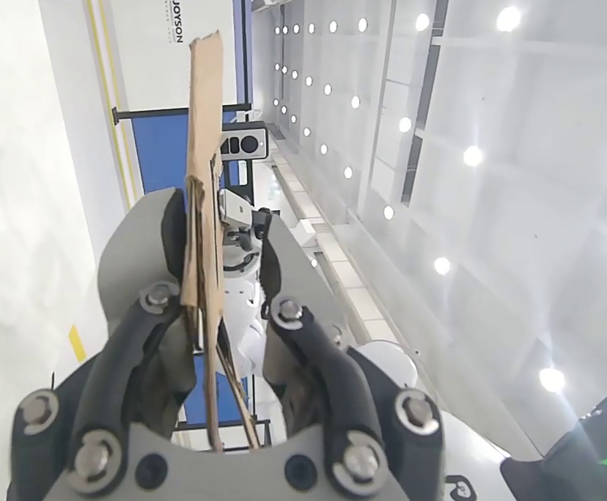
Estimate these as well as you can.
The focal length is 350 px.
I need to know if the spot at column 514, row 471 is closer than 0.2 meters to the camera. Yes or no?
=> No
The spot at column 586, row 377 from the spot at column 504, row 50, distance in m? Just the number.
=> 3.23
Depth estimate for the spot at column 586, row 377, please. Give it in m. Just the number.
=> 3.52
How far away from the viewer does the spot at column 369, row 178 sit in m? Just the number.
=> 6.15
Looking at this photo, what's the depth of the spot at column 401, row 77 in m? Just the number.
=> 5.41
From this vantage point, how far off is the spot at column 504, row 50 in m? Just the number.
=> 3.83
Who's farther from the camera here, the spot at column 557, row 449 or the spot at column 294, row 65?
=> spot at column 294, row 65
Checking: how far is the spot at column 294, row 65 from the spot at column 514, row 471 in m? Just the number.
=> 8.18
